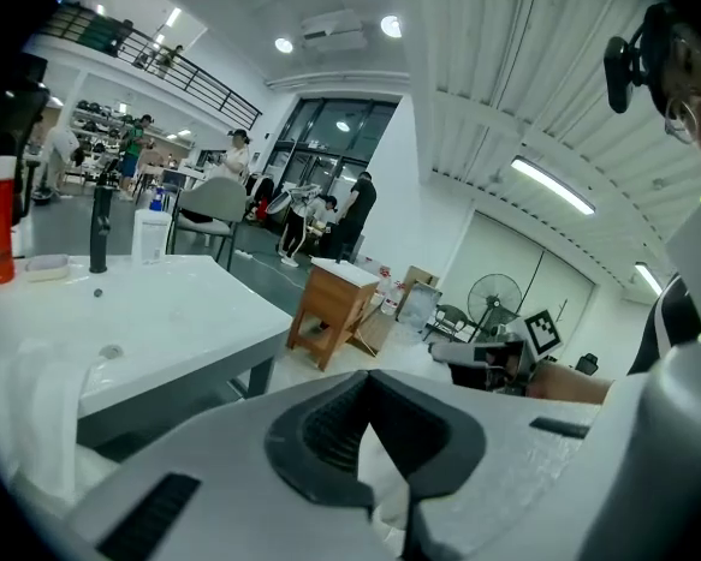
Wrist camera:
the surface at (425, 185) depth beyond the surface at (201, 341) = 2.95 m
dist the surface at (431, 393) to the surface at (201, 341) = 0.33 m
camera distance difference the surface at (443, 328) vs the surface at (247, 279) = 1.51 m
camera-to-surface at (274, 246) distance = 3.50 m
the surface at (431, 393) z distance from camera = 0.07 m
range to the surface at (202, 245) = 1.91 m
